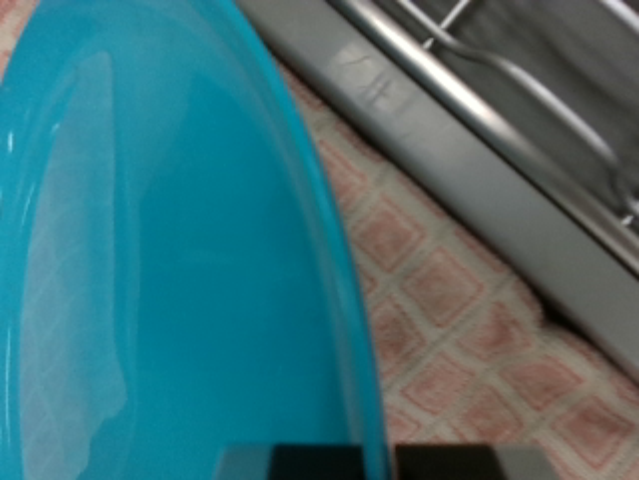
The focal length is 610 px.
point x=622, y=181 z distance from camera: 22.5 cm.
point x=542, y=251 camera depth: 14.8 cm.
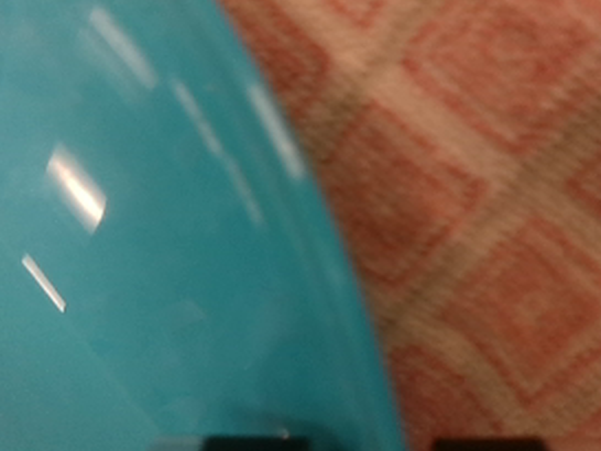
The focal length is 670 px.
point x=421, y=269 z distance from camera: 7.9 cm.
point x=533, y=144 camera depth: 6.9 cm.
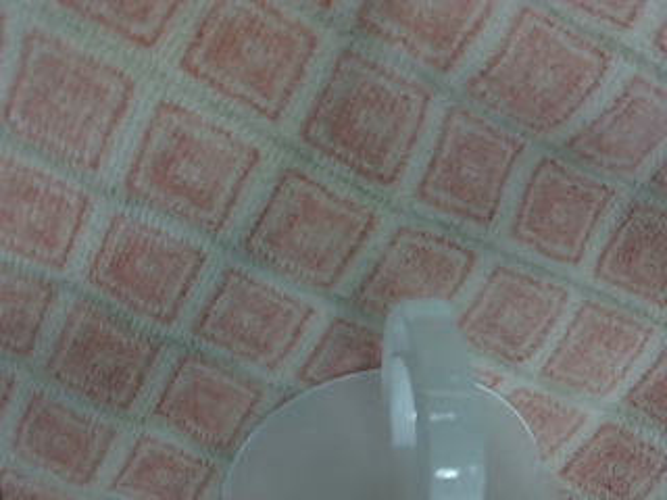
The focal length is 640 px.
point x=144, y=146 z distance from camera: 10.8 cm.
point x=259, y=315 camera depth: 12.2 cm.
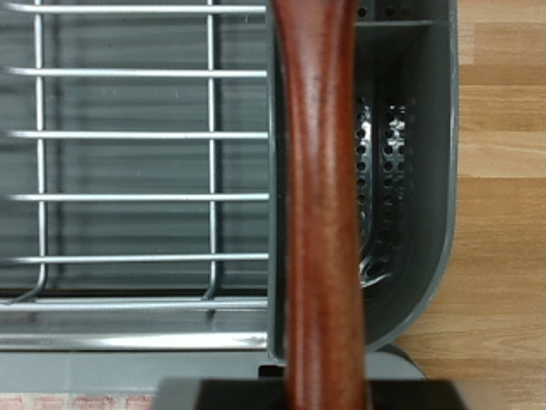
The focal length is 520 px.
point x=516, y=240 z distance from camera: 31.1 cm.
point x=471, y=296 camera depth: 31.3 cm.
